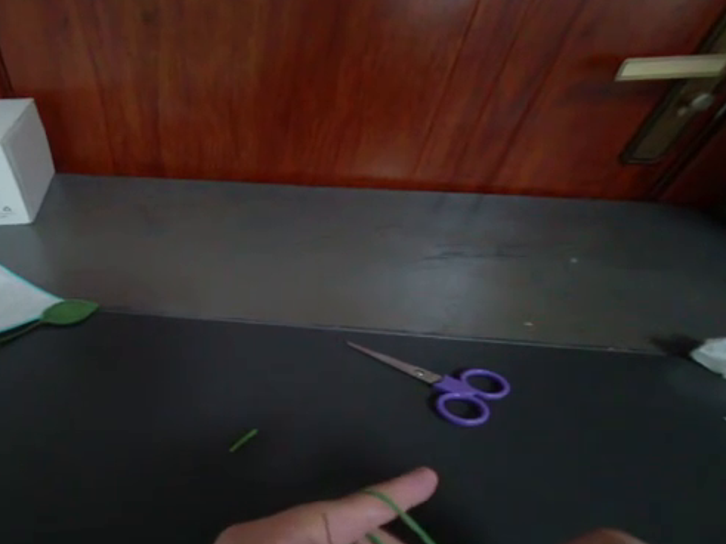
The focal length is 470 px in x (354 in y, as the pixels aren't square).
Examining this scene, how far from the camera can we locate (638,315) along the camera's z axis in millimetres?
508

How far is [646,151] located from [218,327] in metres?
0.68

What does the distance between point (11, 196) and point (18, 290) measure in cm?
19.4

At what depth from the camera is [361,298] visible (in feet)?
1.48

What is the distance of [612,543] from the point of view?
167 mm

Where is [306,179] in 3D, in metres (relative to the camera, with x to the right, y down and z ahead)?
(-0.091, -0.185, 0.746)

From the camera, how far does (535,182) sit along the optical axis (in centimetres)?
80.6

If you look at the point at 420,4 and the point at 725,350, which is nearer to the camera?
the point at 725,350

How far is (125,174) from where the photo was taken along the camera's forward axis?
70.2 centimetres

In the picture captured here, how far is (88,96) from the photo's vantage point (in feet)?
2.00

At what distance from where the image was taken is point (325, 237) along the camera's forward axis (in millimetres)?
582

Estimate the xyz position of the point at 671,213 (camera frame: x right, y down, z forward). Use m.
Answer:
(0.401, -0.098, 0.812)

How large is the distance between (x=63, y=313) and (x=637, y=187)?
0.81m

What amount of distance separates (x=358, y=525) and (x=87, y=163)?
2.512ft

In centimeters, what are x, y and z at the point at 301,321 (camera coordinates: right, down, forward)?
(-5.1, 5.5, 38.8)

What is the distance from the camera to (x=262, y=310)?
0.40m

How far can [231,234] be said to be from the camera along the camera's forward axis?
1.821 ft

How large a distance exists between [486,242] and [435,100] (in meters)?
0.27

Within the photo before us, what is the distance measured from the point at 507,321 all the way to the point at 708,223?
46.4cm
